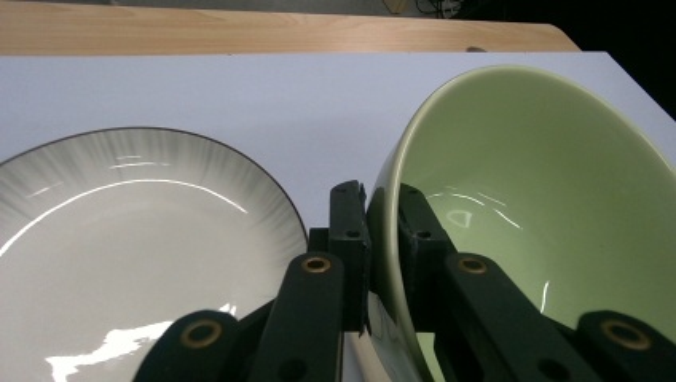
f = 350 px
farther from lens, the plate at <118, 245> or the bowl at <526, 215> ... the plate
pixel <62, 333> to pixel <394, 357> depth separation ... 9.4 cm
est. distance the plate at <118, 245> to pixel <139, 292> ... 3.0 cm
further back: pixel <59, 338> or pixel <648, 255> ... pixel <59, 338>
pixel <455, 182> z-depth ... 14.7 cm
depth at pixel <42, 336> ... 16.5 cm
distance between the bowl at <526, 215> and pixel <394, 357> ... 9.8 cm
